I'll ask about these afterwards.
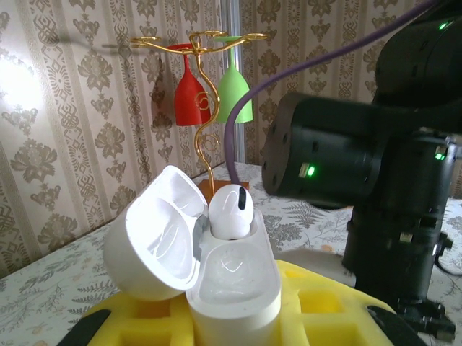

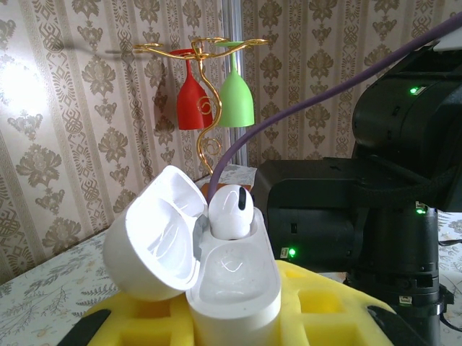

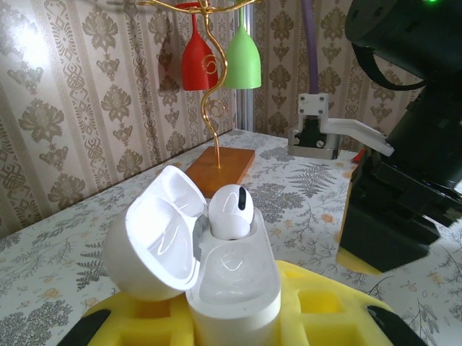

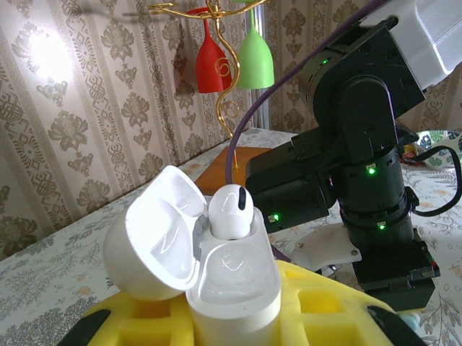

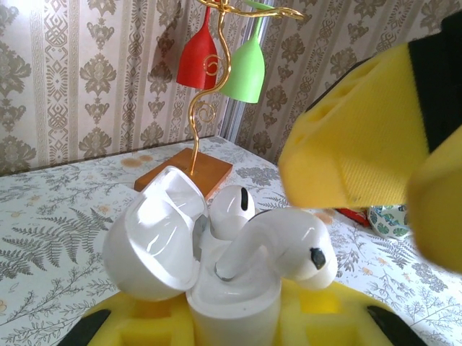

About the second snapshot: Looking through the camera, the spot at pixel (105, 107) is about 0.552 m away.
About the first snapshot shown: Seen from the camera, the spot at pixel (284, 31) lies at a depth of 0.745 m.
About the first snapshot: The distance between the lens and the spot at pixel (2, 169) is 0.427 m.
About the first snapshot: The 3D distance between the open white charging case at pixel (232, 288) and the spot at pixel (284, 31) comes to 0.804 m.
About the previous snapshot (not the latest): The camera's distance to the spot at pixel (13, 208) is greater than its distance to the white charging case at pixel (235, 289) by 0.392 m.
